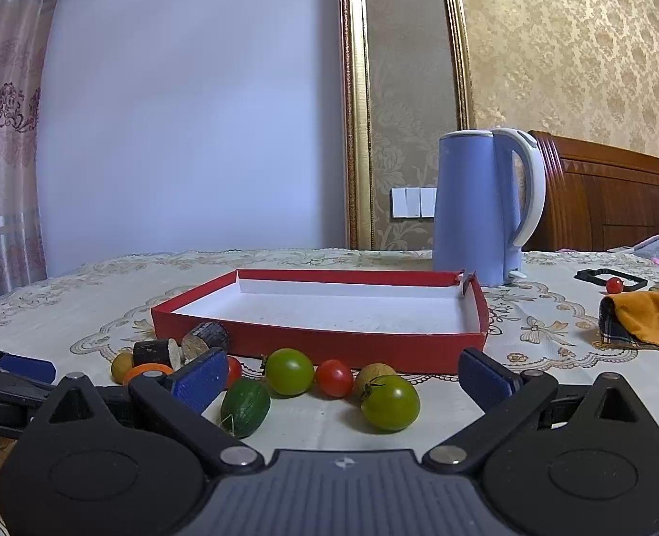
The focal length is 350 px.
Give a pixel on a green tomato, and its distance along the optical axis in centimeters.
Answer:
(390, 402), 19.2 centimeters

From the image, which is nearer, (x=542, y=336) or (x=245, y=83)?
(x=542, y=336)

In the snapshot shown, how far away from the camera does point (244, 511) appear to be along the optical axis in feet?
0.142

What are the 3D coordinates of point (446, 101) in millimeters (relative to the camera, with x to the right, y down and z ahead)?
(361, -521, 987)

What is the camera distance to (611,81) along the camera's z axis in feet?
3.304

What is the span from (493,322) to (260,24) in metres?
1.181

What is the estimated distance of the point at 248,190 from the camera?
1.110 meters

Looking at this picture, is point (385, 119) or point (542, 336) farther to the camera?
point (385, 119)

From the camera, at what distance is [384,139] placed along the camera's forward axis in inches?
39.65

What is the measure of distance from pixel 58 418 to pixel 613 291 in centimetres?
56.4

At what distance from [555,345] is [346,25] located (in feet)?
3.469

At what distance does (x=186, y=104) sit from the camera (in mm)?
1046

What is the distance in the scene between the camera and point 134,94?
1026 mm

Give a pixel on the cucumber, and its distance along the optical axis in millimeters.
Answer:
(246, 407), 195 millimeters

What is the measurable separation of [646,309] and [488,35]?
116.2cm

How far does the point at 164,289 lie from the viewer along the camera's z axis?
0.541 meters

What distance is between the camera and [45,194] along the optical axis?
1066mm

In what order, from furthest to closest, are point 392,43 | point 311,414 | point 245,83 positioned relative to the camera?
1. point 245,83
2. point 392,43
3. point 311,414

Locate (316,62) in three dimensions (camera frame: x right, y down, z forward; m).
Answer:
(-0.049, -0.672, 1.034)
